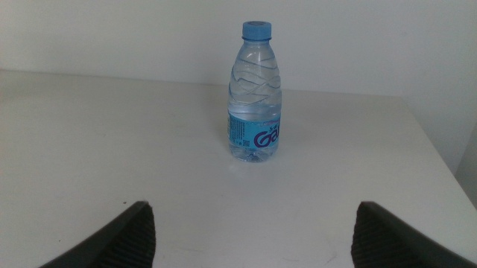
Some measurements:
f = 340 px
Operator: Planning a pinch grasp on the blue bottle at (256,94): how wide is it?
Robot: around 0.062 m
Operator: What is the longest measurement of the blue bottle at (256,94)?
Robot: around 0.166 m
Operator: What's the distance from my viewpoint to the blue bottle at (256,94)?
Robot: around 0.378 m
